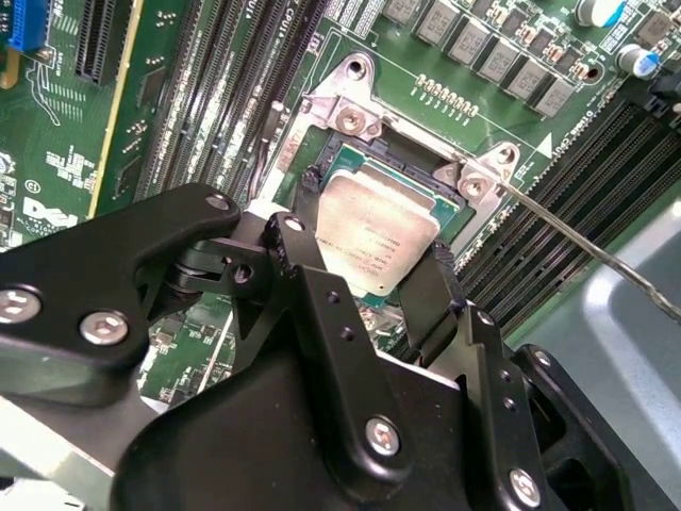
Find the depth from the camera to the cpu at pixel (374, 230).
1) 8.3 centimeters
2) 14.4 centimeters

2) 14.4 centimeters

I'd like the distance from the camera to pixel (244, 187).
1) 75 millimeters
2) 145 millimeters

2) 145 millimeters

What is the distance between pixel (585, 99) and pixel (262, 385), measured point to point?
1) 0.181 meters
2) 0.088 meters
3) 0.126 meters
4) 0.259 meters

3) 0.126 meters

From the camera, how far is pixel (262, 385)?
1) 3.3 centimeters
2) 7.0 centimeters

2) 7.0 centimeters

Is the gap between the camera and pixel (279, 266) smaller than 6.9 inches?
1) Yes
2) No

1) Yes

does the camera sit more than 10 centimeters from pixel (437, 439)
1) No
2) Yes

1) No

